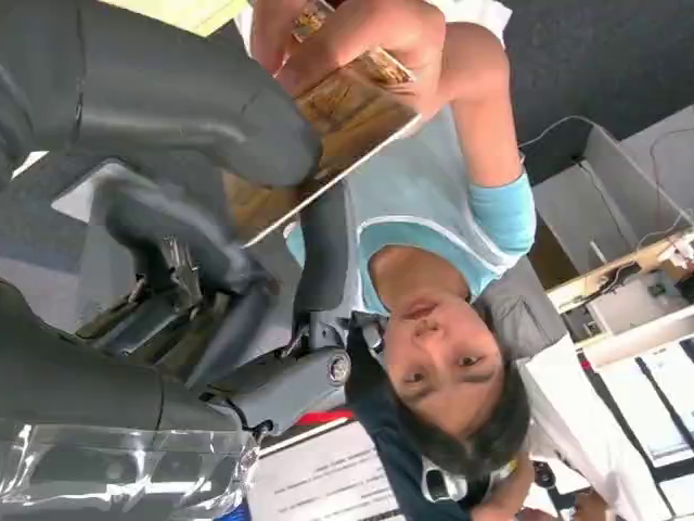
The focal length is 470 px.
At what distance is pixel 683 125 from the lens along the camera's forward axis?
8.003ft

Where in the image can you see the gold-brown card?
(338, 121)

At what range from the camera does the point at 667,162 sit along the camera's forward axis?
8.063ft

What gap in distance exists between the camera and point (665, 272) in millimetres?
2529

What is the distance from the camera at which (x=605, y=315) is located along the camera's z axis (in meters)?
2.64
